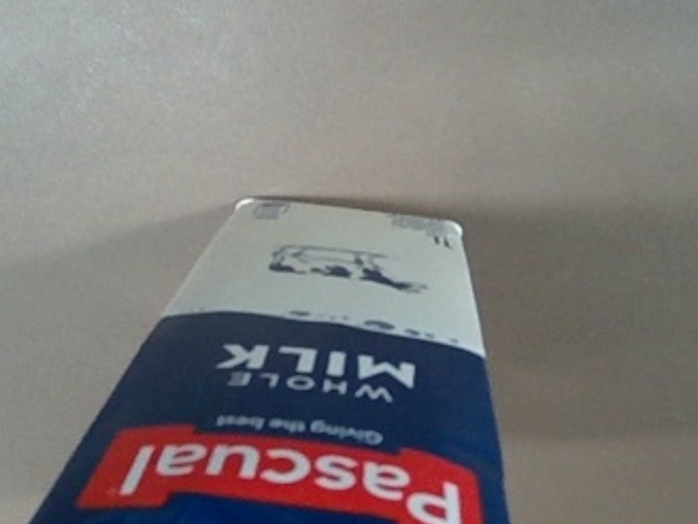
Q: How far apart, point to point, are point x=313, y=416 and point x=552, y=352, in centimetres?
A: 17.4 centimetres
Q: How far apart, point to point, are point x=30, y=380 and point x=543, y=24, in centimetres?
A: 21.2 centimetres
Q: How far apart, point to point, are point x=260, y=314 and point x=381, y=179, in centimetres?
A: 11.6 centimetres
